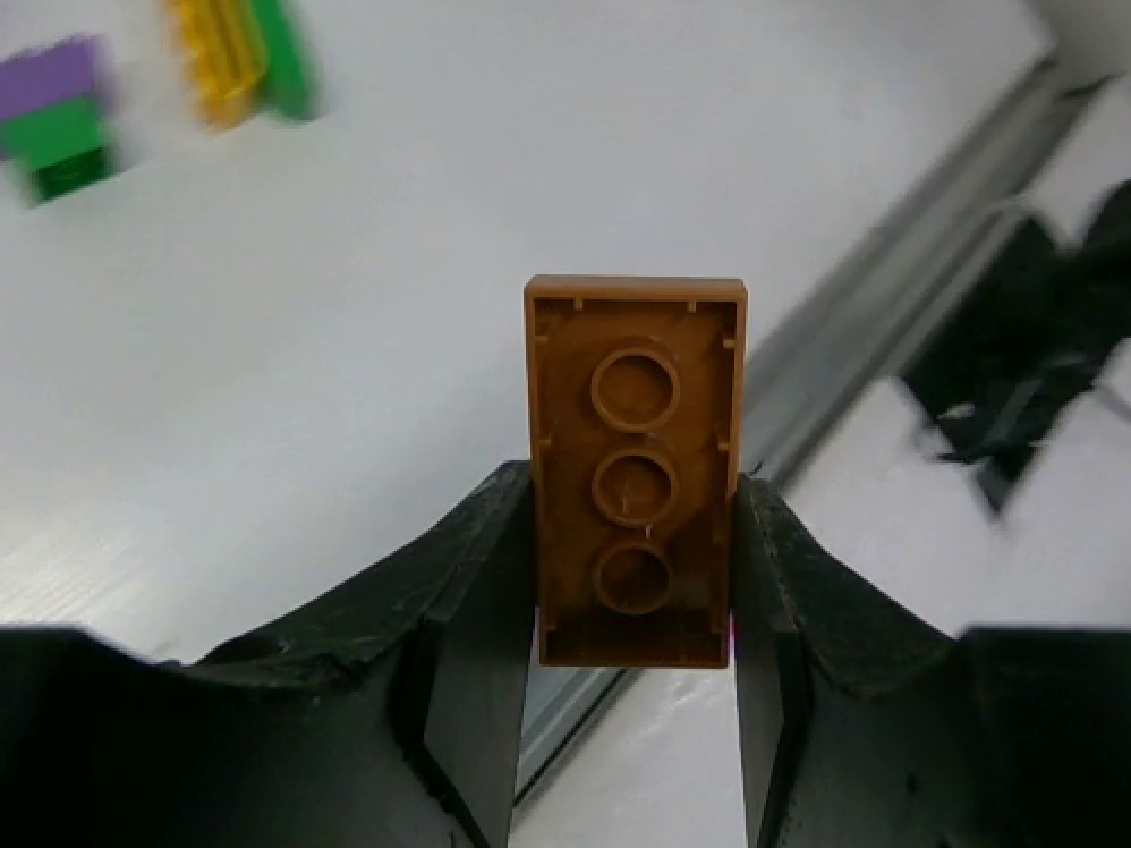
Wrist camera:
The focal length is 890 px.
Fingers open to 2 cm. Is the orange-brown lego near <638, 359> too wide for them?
yes
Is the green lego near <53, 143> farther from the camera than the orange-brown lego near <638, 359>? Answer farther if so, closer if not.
farther
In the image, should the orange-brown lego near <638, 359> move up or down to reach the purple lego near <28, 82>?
up
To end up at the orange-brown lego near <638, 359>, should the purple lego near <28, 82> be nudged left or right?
right
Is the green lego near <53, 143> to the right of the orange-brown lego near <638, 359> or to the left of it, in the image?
left
